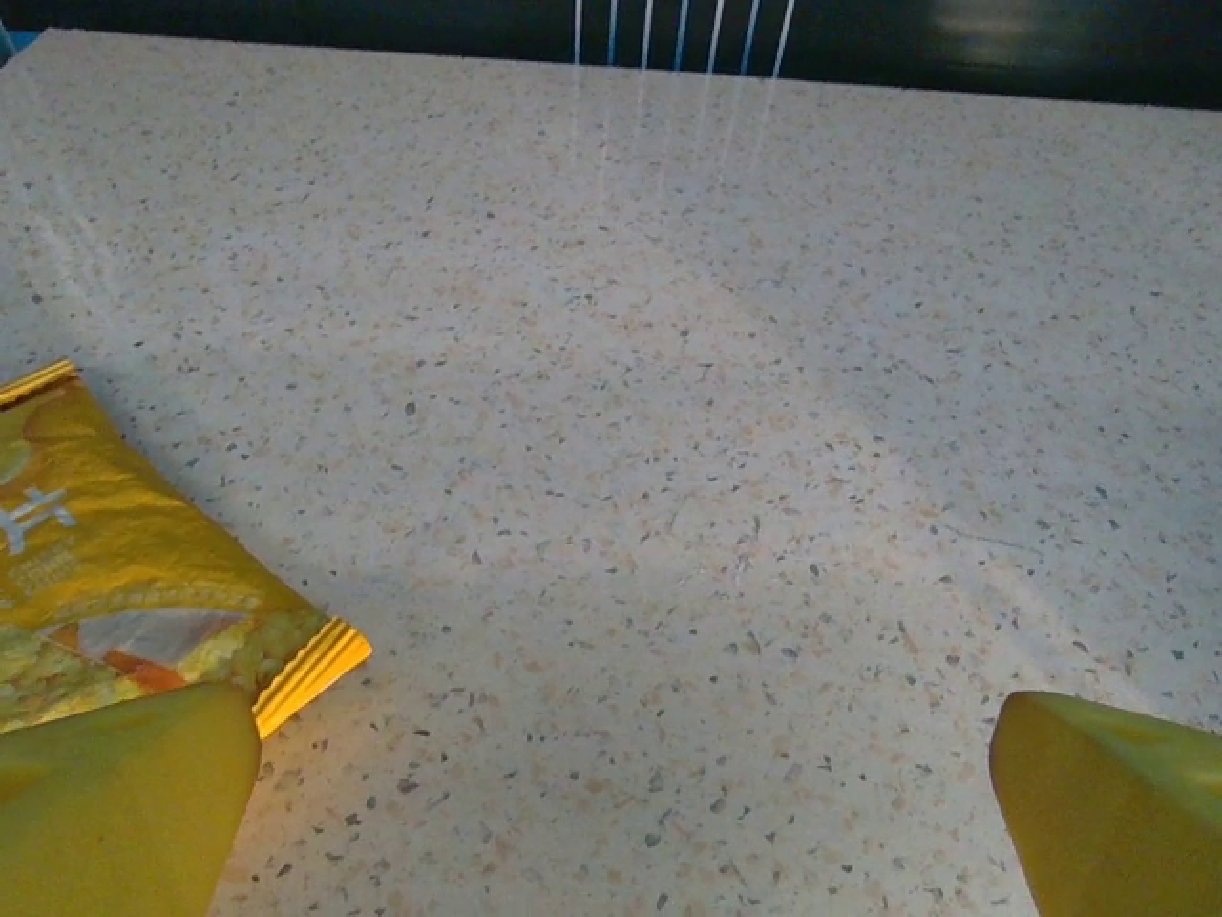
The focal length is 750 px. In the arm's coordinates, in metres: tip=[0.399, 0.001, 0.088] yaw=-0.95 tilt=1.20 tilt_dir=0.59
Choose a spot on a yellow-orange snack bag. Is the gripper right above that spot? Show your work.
Yellow-orange snack bag: at (115, 574)
Where the gripper would land: (589, 873)
Error right in the image ≈ -0.103 m
Error up in the image ≈ 0.045 m
Image right, in the arm's axes = (cos(yaw), sin(yaw)) = (cos(-0.95), sin(-0.95)) = (0.582, -0.813)
Image up, in the arm's axes = (-sin(yaw), cos(yaw)) = (0.813, 0.582)
Move = error right × image right + error up × image up = -0.103 × (0.582, -0.813) + 0.045 × (0.813, 0.582) = (-0.023, 0.110) m
New position = tip + move = (0.399, 0.001) + (-0.023, 0.110) = (0.376, 0.111) m
Distance to move = √((-0.023)² + 0.110²) = 0.112 m
Lined up (within 0.02 m)? 0.112 ≥ 0.02, so no
